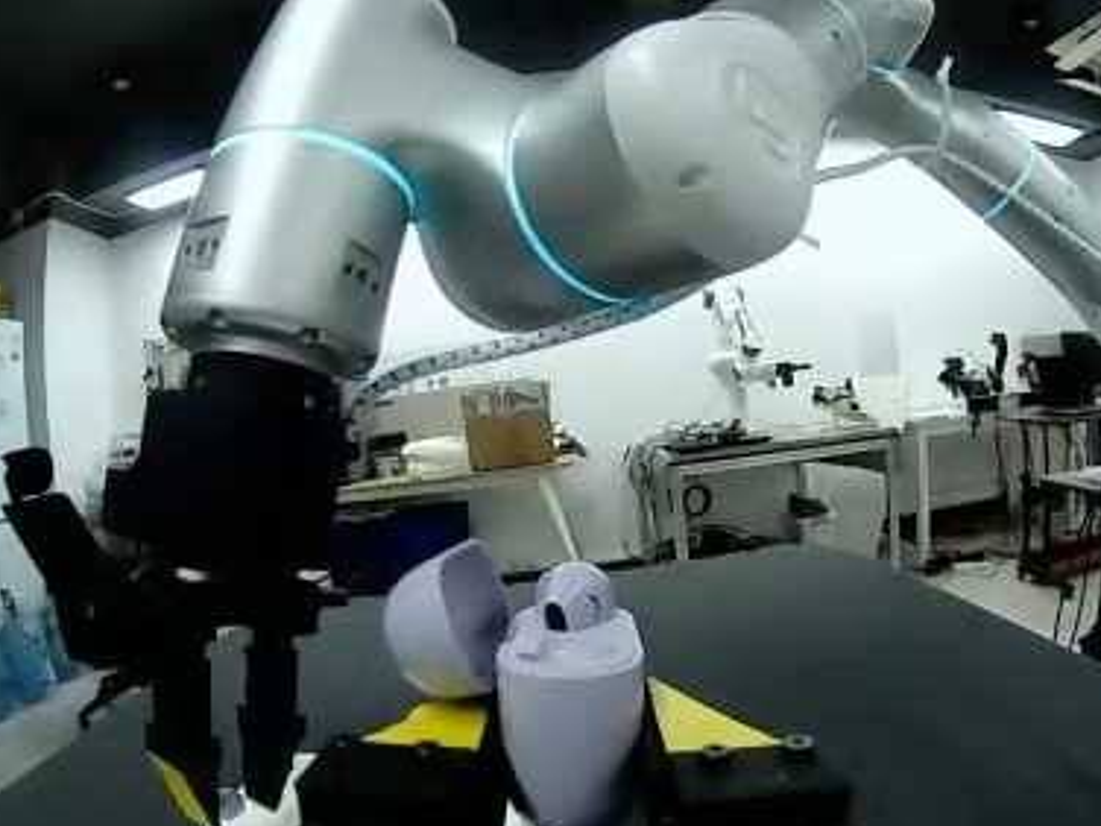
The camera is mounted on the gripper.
Edge to edge, the box near 502,417 spans 0.34 m.
The image puts the box near 502,417 at a depth of 2.44 m.
